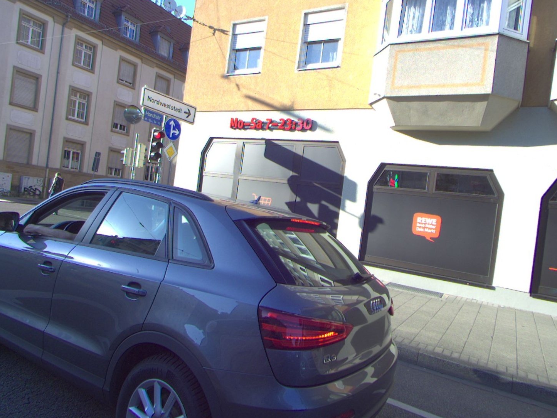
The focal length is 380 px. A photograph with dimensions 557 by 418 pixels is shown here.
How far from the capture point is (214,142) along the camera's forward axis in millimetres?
12143

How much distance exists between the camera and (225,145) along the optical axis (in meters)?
11.9

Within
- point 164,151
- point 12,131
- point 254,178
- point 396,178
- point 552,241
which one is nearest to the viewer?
point 552,241

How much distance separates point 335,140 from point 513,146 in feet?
13.2

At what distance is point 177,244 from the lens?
141 inches

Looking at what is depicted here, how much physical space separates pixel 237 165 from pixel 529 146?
24.6 ft

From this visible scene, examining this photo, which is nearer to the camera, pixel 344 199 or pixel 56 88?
pixel 344 199

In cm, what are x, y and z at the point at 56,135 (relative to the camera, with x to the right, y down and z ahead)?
(-1457, -462, 2531)

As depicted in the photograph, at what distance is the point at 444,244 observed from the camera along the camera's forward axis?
336 inches

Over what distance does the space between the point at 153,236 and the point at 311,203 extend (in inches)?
296

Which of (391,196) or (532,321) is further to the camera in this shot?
(391,196)

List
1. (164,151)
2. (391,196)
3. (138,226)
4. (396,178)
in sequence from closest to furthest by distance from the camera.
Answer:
(138,226) < (391,196) < (164,151) < (396,178)

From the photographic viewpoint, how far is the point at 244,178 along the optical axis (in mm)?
11449

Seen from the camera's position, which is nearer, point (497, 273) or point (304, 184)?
point (497, 273)

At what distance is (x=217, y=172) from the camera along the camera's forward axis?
12008 mm

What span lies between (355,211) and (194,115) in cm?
538

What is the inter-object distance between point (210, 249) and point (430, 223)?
6753 mm

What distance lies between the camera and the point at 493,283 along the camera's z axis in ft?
26.4

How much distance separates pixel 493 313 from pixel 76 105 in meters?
27.9

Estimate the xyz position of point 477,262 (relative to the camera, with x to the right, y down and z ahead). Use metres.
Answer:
(4.34, 1.11, 8.23)

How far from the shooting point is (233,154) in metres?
11.7

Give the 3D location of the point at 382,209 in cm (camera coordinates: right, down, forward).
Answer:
(256, 1, 929)

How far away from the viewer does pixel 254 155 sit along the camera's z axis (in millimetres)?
11291
